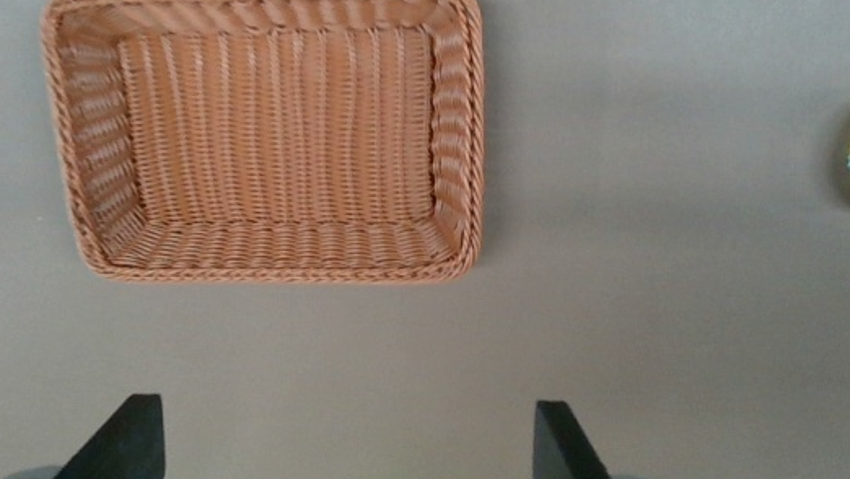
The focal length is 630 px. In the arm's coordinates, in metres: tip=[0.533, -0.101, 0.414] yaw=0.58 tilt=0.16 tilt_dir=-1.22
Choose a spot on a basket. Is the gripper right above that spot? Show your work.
Basket: pixel (262, 131)
Going straight down, the gripper lands at: (393, 155)
Error right in the picture ≈ -0.117 m
Error up in the picture ≈ 0.024 m
Picture right, in the arm's axes = (cos(yaw), sin(yaw)) = (cos(0.58), sin(0.58)) = (0.836, 0.548)
Picture up, in the arm's axes = (-sin(yaw), cos(yaw)) = (-0.548, 0.836)
Move = error right × picture right + error up × picture up = -0.117 × (0.836, 0.548) + 0.024 × (-0.548, 0.836) = (-0.111, -0.044) m
New position = tip + move = (0.533, -0.101) + (-0.111, -0.044) = (0.422, -0.145) m
Length of the move = √((-0.111)² + (-0.044)²) = 0.119 m
Lined up (within 0.02 m)? 0.119 ≥ 0.02, so no
